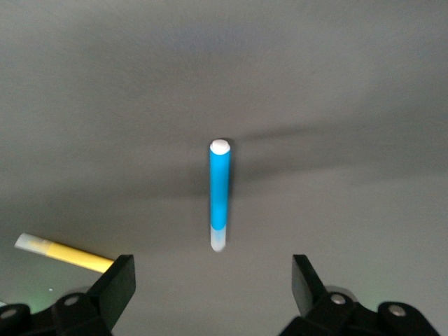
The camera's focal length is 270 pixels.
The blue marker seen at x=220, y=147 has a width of 1.5 centimetres.
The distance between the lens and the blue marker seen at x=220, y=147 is 20.2 centimetres.
